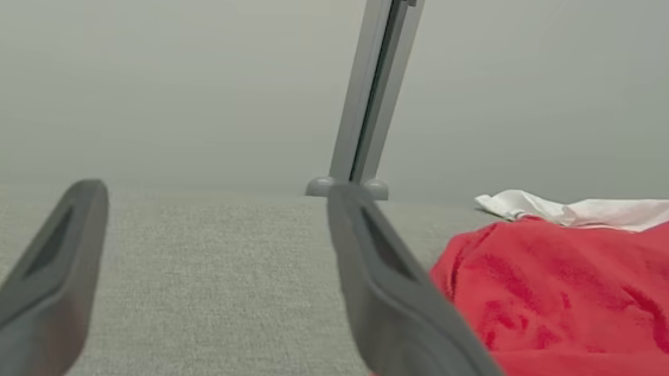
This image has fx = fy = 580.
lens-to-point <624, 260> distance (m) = 0.391
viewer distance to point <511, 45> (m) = 0.740
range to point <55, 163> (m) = 0.676
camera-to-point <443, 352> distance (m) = 0.075
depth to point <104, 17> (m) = 0.607
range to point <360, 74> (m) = 0.718
